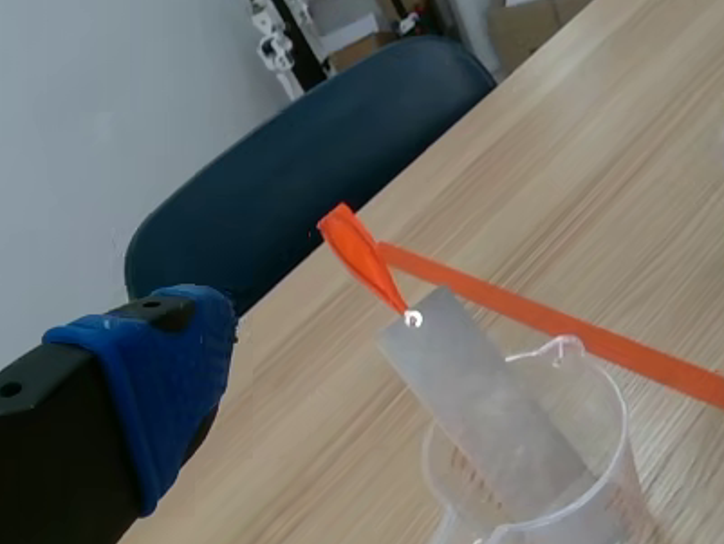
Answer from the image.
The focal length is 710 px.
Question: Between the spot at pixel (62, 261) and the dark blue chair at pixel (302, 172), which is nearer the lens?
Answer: The dark blue chair at pixel (302, 172).

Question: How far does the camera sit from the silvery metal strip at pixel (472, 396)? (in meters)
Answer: 0.315 meters.

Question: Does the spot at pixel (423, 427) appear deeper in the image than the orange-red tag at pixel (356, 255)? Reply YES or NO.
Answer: YES.

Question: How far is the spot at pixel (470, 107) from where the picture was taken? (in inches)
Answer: 29.8 inches.

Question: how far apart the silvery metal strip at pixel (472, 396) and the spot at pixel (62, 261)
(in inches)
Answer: 46.6 inches.

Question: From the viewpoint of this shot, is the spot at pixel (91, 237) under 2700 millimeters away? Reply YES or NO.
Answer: YES.

